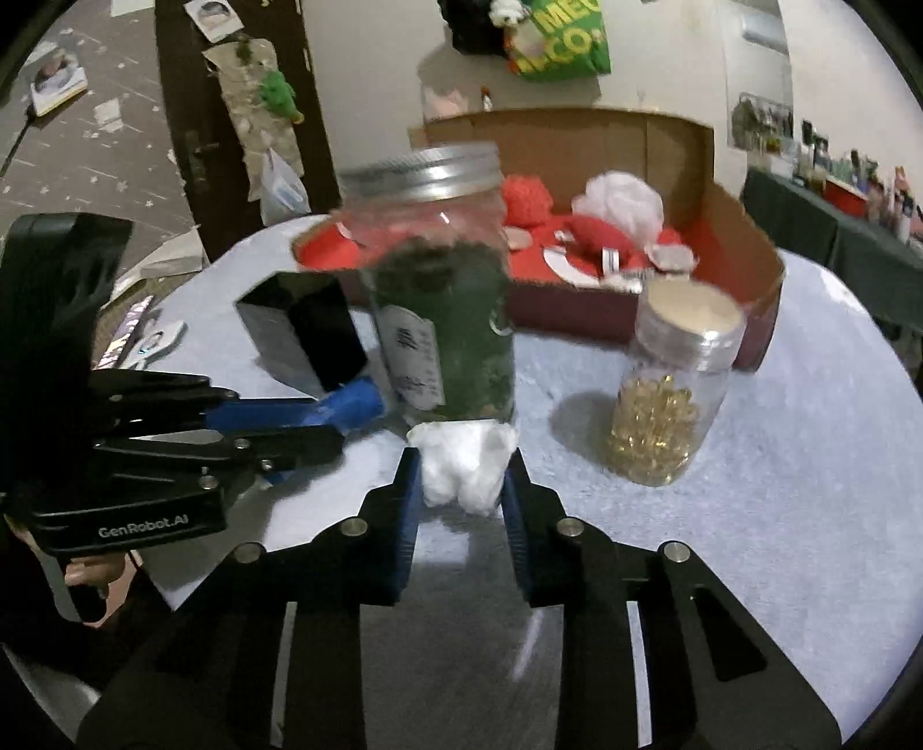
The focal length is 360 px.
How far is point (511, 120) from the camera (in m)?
0.348
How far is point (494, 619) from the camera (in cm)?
10.2
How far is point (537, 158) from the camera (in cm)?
36.8
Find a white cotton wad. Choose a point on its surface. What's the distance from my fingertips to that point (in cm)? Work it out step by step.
Where the fingertips would meet: at (461, 466), depth ≈ 12.9 cm
White cotton wad: at (462, 462), depth ≈ 10.9 cm
Ahead = object depth - fingertip depth = 10.9 - 12.9 = -2.0 cm
Right of the fingertips ≈ 0.0 cm
Down from the fingertips ≈ -0.7 cm
Straight-line distance = √(ahead² + right² + down²) = √((-2.0)² + 0.0² + (-0.7)²) = 2.1 cm
